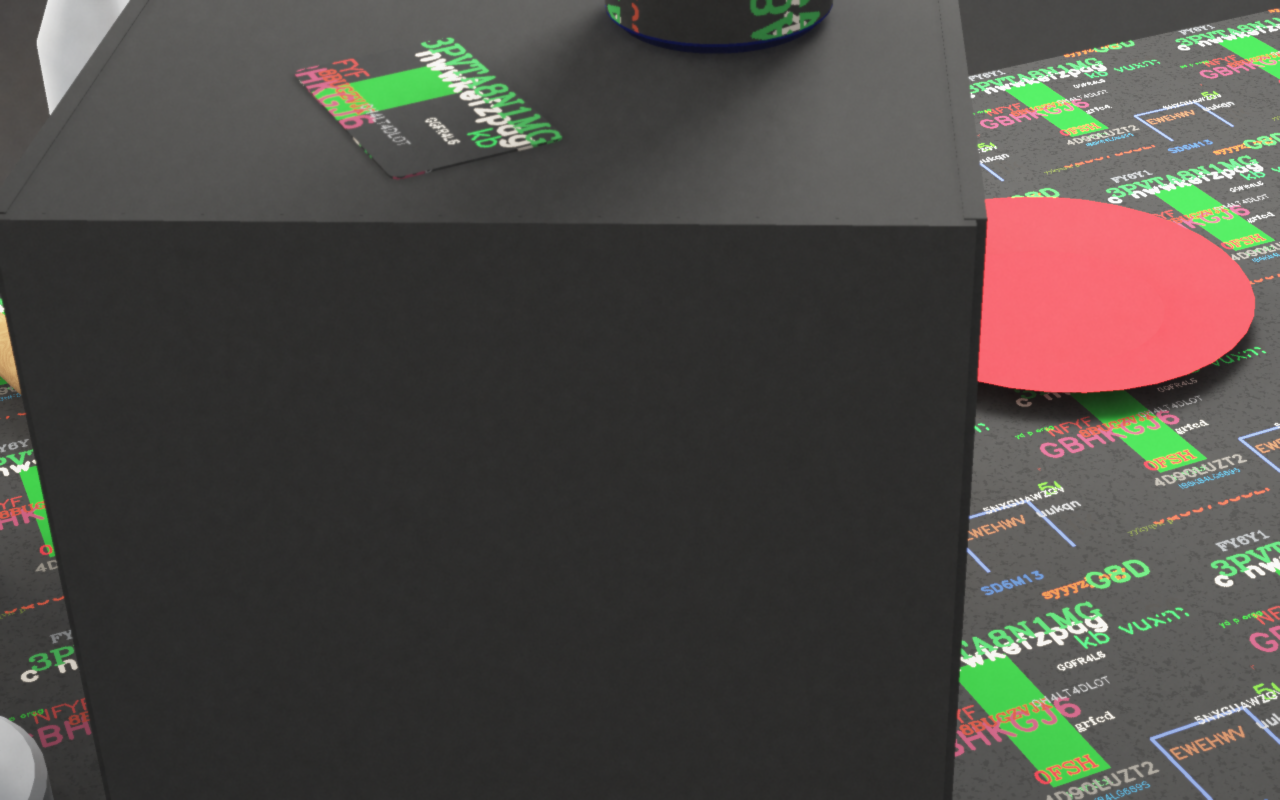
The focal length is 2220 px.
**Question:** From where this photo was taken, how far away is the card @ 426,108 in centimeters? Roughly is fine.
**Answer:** Roughly 66cm.

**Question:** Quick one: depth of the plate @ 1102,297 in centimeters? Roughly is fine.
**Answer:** Roughly 120cm from the viewpoint.

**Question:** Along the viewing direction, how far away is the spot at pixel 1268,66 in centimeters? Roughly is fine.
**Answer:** Estimated at 146cm.

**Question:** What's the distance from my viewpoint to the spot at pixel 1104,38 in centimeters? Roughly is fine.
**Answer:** Around 309cm.

